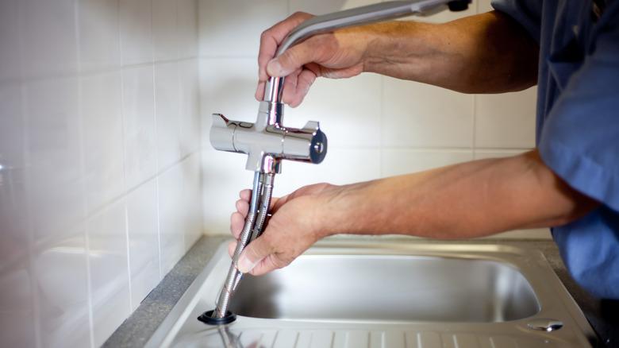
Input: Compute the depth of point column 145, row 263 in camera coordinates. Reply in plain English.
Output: Looking through the camera, point column 145, row 263 is about 128.6 cm away.
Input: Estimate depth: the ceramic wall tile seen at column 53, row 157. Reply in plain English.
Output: In this image, the depth of the ceramic wall tile seen at column 53, row 157 is roughly 103.3 cm.
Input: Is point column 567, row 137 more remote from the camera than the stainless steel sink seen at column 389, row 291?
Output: Nope.
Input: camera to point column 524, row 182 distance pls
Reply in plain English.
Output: The distance from the camera to point column 524, row 182 is 95.2 cm.
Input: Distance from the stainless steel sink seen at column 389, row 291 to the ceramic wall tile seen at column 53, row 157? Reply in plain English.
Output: Measured point to point, the ceramic wall tile seen at column 53, row 157 and the stainless steel sink seen at column 389, row 291 are 59.3 cm apart.
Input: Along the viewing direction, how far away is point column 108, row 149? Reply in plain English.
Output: As far as I can tell, point column 108, row 149 is 116.2 cm from the camera.
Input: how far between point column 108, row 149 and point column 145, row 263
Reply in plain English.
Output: The segment joining point column 108, row 149 and point column 145, row 263 has a length of 17.9 cm.
